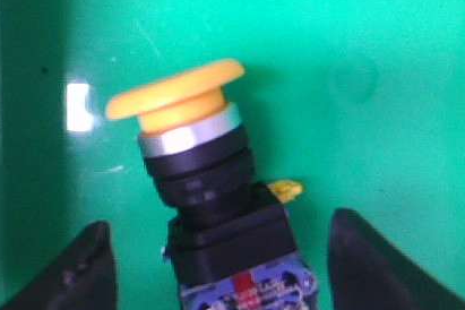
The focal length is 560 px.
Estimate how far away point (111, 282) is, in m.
0.105
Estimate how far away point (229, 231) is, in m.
0.137
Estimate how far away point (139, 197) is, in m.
0.169
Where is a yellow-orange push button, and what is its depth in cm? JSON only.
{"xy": [169, 103], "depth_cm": 13.4}
